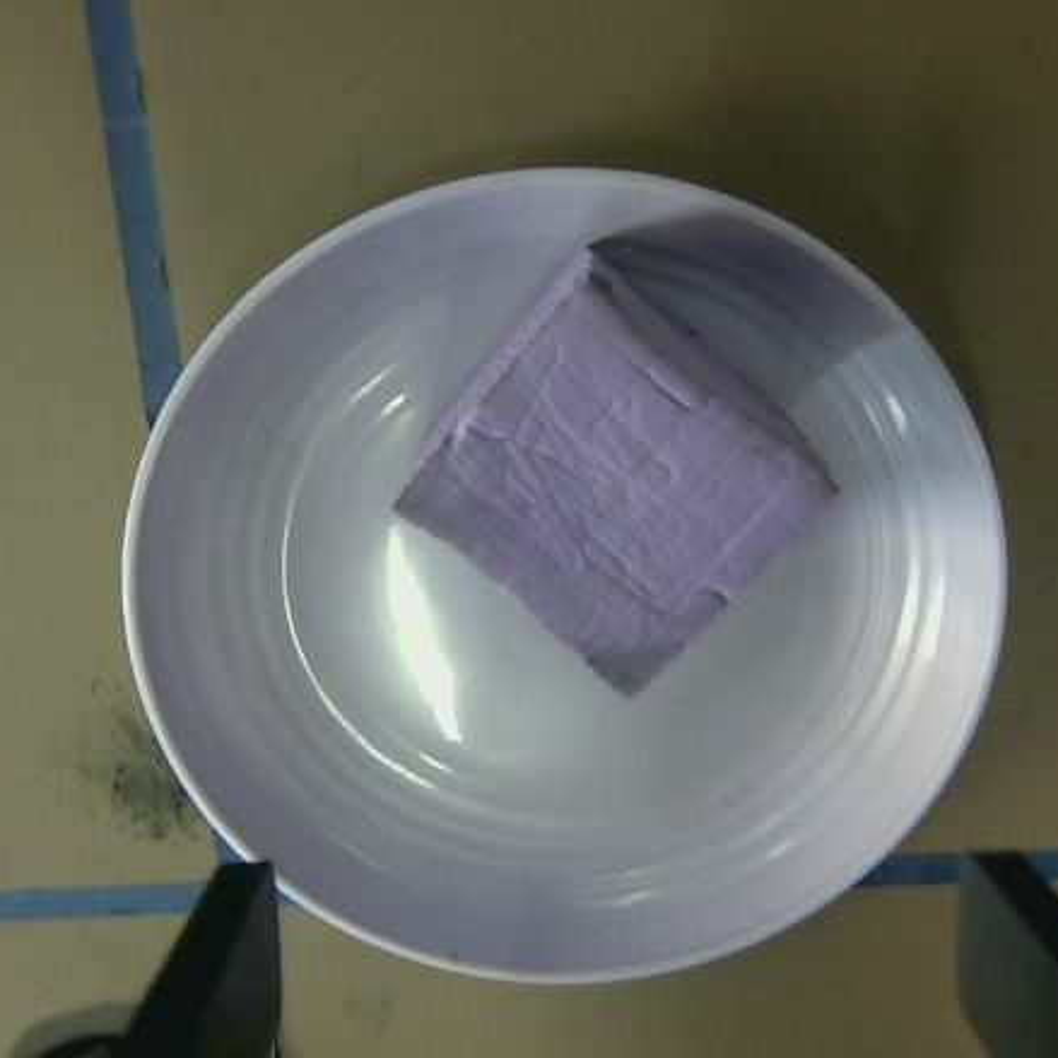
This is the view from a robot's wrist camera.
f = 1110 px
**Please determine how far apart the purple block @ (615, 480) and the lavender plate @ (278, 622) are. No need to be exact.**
10 centimeters

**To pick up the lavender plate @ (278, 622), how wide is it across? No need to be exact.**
20 centimeters

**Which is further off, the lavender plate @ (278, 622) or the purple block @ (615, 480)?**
The lavender plate

